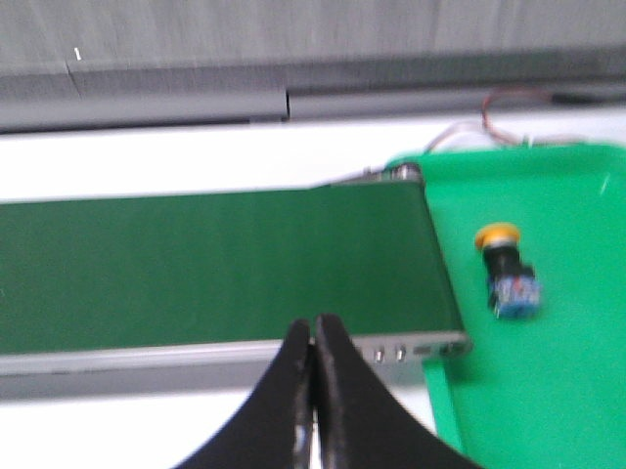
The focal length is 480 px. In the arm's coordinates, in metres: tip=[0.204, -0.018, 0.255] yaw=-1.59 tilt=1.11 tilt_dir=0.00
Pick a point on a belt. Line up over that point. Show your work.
Belt: pixel (216, 265)
Where the gripper would land: below the image
Offset right in the image ≈ -0.079 m
Offset up in the image ≈ 0.160 m
Image right, in the arm's axes = (cos(yaw), sin(yaw)) = (cos(-1.59), sin(-1.59)) = (-0.019, -1.000)
Image up, in the arm's axes = (-sin(yaw), cos(yaw)) = (1.000, -0.019)
Move = offset right × image right + offset up × image up = -0.079 × (-0.019, -1.000) + 0.160 × (1.000, -0.019) = (0.162, 0.076) m
Target = tip + move = (0.204, -0.018) + (0.162, 0.076) = (0.366, 0.058) m
Length of the move = √(0.162² + 0.076²) = 0.179 m
Lined up before the move (within 0.02 m)? 0.179 ≥ 0.02, so no
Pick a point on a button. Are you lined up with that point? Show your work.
Button: pixel (508, 269)
Where the gripper would land: below the image
Offset right in the image ≈ 0.142 m
Offset up in the image ≈ 0.177 m
Image right, in the arm's axes = (cos(yaw), sin(yaw)) = (cos(-1.59), sin(-1.59)) = (-0.019, -1.000)
Image up, in the arm's axes = (-sin(yaw), cos(yaw)) = (1.000, -0.019)
Move = offset right × image right + offset up × image up = 0.142 × (-0.019, -1.000) + 0.177 × (1.000, -0.019) = (0.174, -0.145) m
Target = tip + move = (0.204, -0.018) + (0.174, -0.145) = (0.378, -0.163) m
Length of the move = √(0.174² + (-0.145)²) = 0.226 m
Lined up (within 0.02 m)? 0.226 ≥ 0.02, so no
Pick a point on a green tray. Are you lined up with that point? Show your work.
Green tray: pixel (549, 392)
Where the gripper would land: below the image
Offset right in the image ≈ 0.154 m
Offset up in the image ≈ 0.091 m
Image right, in the arm's axes = (cos(yaw), sin(yaw)) = (cos(-1.59), sin(-1.59)) = (-0.019, -1.000)
Image up, in the arm's axes = (-sin(yaw), cos(yaw)) = (1.000, -0.019)
Move = offset right × image right + offset up × image up = 0.154 × (-0.019, -1.000) + 0.091 × (1.000, -0.019) = (0.088, -0.156) m
Target = tip + move = (0.204, -0.018) + (0.088, -0.156) = (0.292, -0.174) m
Length of the move = √(0.088² + (-0.156)²) = 0.179 m
Lined up (within 0.02 m)? 0.179 ≥ 0.02, so no
